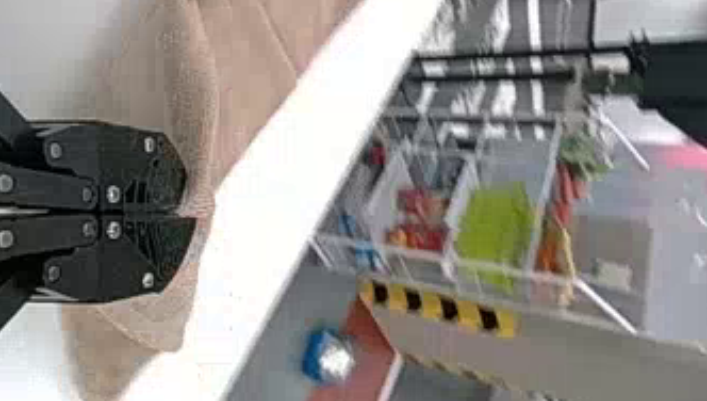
**Question:** Point (309, 41) and point (237, 193): distance (cm)? A rough figure will do.
**Answer:** Point (309, 41) and point (237, 193) sit about 20 centimeters from each other.

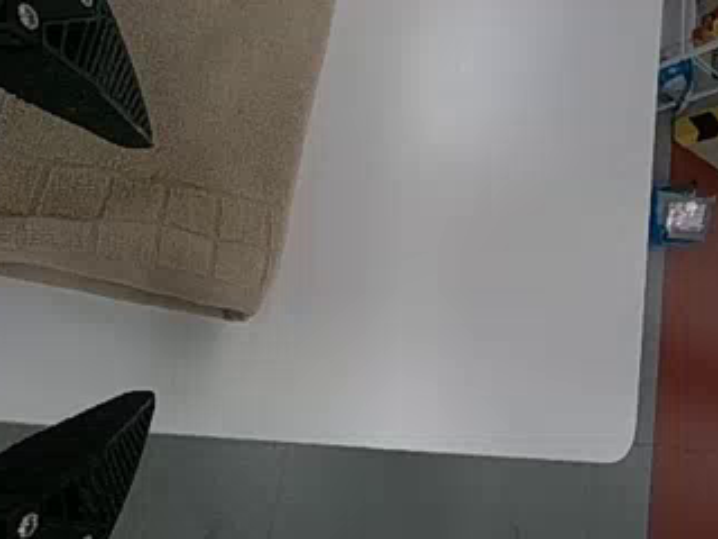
**Question:** Point (353, 331) and point (716, 474): distance (cm)? A rough figure will do.
**Answer:** Point (353, 331) and point (716, 474) sit about 264 centimeters from each other.

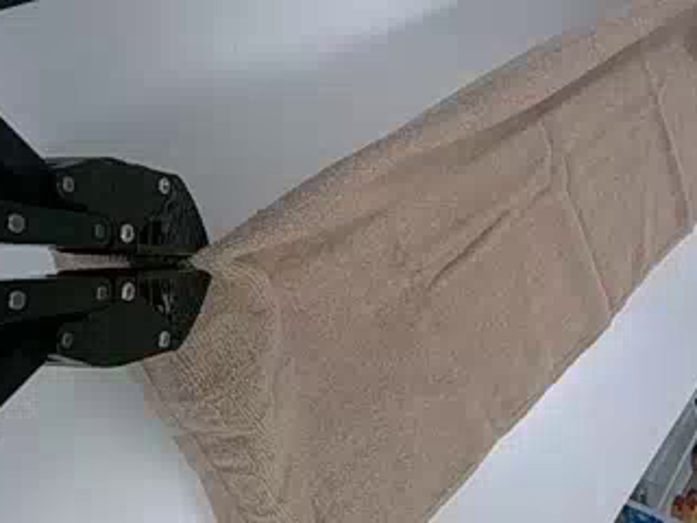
**Question:** Point (240, 351) and point (380, 473): distance (cm)? A rough figure will do.
**Answer:** Point (240, 351) and point (380, 473) sit about 14 centimeters from each other.

